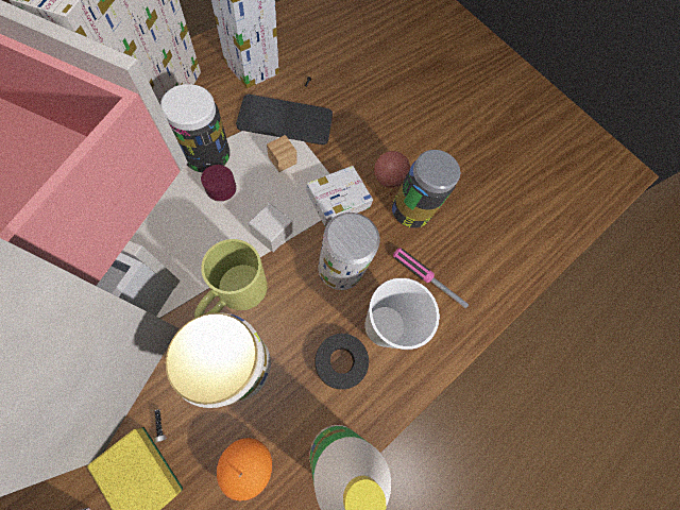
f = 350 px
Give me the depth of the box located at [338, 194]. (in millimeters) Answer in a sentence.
I'd estimate 531mm.
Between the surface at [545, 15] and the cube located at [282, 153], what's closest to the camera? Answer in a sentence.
The cube located at [282, 153] is closest.
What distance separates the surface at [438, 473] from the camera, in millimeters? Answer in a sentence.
It's about 1134mm away.
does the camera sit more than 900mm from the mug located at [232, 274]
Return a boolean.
false
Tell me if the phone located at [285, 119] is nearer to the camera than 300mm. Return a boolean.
false
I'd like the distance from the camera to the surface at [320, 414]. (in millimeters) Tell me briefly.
Around 450mm.
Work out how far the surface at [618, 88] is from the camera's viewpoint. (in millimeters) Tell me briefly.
Around 627mm.
